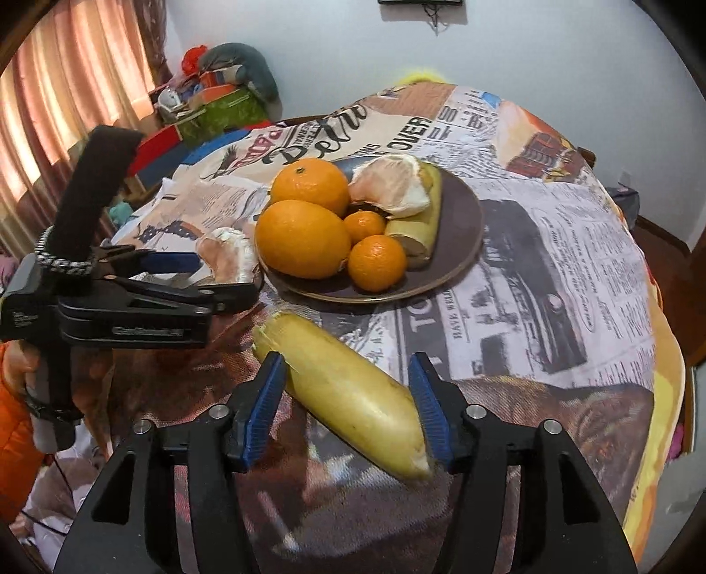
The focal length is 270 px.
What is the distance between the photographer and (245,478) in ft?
0.356

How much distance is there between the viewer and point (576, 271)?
6.66 inches

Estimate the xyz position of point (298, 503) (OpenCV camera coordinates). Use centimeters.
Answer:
(-2.2, 10.0, 10.0)

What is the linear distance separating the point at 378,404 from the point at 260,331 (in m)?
0.071

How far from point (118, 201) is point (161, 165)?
26.57 inches

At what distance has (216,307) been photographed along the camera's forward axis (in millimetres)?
145

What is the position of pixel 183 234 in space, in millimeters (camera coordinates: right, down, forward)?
(-173, -63, 253)

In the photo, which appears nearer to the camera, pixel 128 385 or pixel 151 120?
pixel 128 385

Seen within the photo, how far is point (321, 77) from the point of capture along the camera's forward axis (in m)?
1.178

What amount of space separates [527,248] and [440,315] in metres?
0.106

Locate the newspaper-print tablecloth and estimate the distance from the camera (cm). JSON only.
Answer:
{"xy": [552, 247], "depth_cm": 18.2}

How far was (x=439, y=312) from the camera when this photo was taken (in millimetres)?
160

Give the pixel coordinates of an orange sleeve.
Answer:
(13, 424)

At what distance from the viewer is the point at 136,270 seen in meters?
0.166

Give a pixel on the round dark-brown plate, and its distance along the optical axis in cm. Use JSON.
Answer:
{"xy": [463, 221], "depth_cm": 20.0}

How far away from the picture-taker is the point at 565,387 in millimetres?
120

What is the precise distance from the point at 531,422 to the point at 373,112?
1.805 feet

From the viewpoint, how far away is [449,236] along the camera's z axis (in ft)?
0.649

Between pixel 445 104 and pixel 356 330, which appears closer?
pixel 356 330

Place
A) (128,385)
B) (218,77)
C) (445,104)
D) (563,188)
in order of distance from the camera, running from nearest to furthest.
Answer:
(128,385), (563,188), (445,104), (218,77)
